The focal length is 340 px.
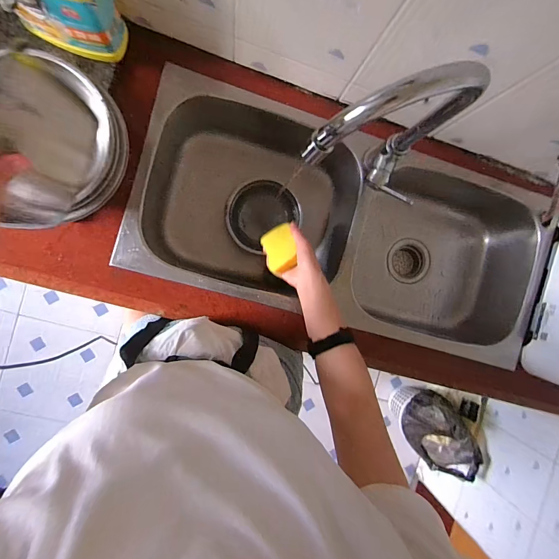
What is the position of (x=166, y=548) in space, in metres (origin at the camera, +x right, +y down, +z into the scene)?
(-0.066, 0.157, 0.198)

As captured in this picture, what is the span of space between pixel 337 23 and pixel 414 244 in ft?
1.698

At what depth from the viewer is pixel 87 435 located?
260 mm

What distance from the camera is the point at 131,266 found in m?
0.591

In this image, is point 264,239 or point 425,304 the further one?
point 425,304

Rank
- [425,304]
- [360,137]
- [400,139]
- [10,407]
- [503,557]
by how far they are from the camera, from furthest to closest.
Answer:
[10,407] → [503,557] → [425,304] → [360,137] → [400,139]

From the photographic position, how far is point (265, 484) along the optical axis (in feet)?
0.819

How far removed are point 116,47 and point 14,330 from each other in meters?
1.182

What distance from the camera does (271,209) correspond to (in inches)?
29.99

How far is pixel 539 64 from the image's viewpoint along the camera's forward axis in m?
0.428

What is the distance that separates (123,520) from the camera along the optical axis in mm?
206

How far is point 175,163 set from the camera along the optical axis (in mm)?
715

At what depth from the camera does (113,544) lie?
19.3 centimetres

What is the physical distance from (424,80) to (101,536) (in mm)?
431

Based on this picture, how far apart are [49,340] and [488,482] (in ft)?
5.546

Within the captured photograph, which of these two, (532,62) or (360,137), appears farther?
(360,137)

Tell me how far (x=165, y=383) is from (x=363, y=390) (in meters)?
0.268

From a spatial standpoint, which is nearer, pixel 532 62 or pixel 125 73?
pixel 532 62

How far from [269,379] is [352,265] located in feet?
0.950

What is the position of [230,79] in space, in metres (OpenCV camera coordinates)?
(-0.090, -0.367, 0.621)

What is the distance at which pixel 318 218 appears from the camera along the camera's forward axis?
784 mm

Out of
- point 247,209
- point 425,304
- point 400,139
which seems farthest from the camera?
point 425,304

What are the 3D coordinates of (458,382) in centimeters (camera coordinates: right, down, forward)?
(40.3, 23.2, 76.5)
